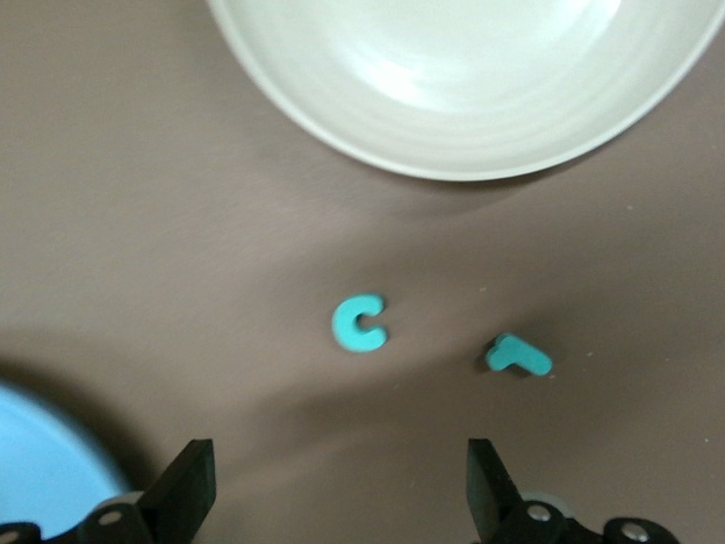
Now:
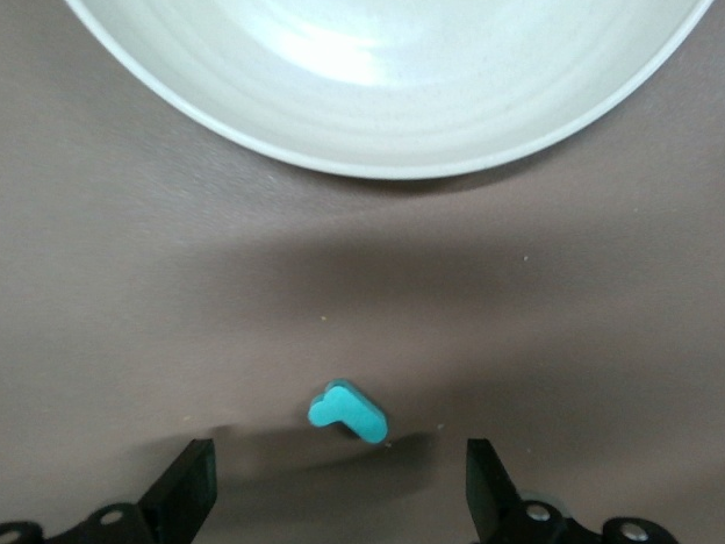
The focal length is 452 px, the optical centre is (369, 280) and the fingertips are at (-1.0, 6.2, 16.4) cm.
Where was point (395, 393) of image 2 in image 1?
[552, 331]
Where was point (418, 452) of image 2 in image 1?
[578, 377]
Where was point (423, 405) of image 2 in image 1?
[574, 338]
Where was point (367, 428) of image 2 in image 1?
[536, 364]
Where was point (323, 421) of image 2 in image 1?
[501, 365]
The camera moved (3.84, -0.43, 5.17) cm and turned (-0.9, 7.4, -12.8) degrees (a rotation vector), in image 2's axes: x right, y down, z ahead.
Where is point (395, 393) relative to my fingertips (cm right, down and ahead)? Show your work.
In image 1: (552, 331)
Lens distortion: small
With the camera's turn undone = (552, 331) rotated by (0.9, -7.4, 12.8) degrees = (473, 353)
Parallax in x = 473 - 395 = 78 px
Pixels from centre = 473 - 369 = 104 px
Depth = (focal length · move right - pixels from centre · move ahead) / parallax = (452 · 3.84 - 104 · 5.17) / 78 = (1735.68 - 537.68) / 78 = 1198 / 78 = 15.4 cm
Right of the camera = (x - centre x) · depth / focal length = (395 - 369) · 15.4 / 452 = 0.9 cm
Down from the camera = (y - centre y) · depth / focal length = (393 - 280) · 15.4 / 452 = 3.9 cm
From the fingertips = (right, down, depth) - fingertips = (0.9, 3.9, 15.4) - (-1.0, 6.2, 16.4) = (1.9, -2.3, -1.0) cm
Between the fingers? no
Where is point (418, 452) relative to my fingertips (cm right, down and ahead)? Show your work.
In image 1: (578, 377)
Lens distortion: small
With the camera's turn undone = (578, 377) rotated by (0.9, -7.4, 12.8) degrees = (487, 401)
Parallax in x = 487 - 418 = 69 px
Pixels from centre = 487 - 369 = 118 px
Depth = (focal length · move right - pixels from centre · move ahead) / parallax = (452 · 3.84 - 118 · 5.17) / 69 = (1735.68 - 610.06) / 69 = 1125.62 / 69 = 16.3 cm
Right of the camera = (x - centre x) · depth / focal length = (418 - 369) · 16.3 / 452 = 1.8 cm
Down from the camera = (y - centre y) · depth / focal length = (452 - 280) · 16.3 / 452 = 6.2 cm
From the fingertips = (right, down, depth) - fingertips = (1.8, 6.2, 16.3) - (-1.0, 6.2, 16.4) = (2.8, 0.0, -0.1) cm
Between the fingers? maybe
